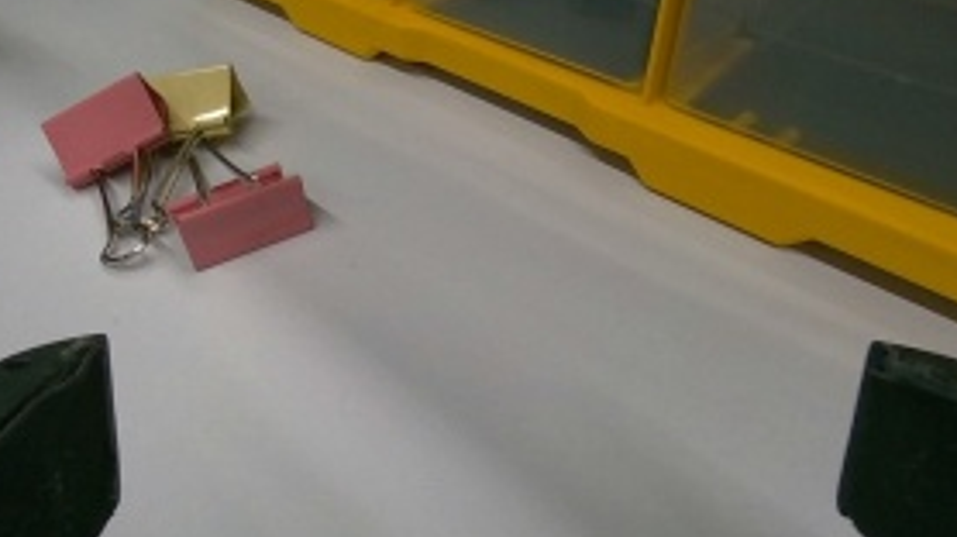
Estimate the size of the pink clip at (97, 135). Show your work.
Actual span ≈ 4.2 cm
Endpoints: (61, 155), (164, 100)
Span in pixels = √((164 − 61)² + (155 − 100)²) = 117 px
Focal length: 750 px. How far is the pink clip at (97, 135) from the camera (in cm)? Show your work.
Depth = focal length × actual span ÷ span in pixels = 750 × 4.2 ÷ 117 = 26.9 cm
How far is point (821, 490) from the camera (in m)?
0.176
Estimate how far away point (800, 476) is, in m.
0.179
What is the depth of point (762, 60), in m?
0.220
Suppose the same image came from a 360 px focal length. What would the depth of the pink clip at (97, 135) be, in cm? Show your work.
Depth = focal length × actual span ÷ span in pixels = 360 × 4.2 ÷ 117 = 12.9 cm
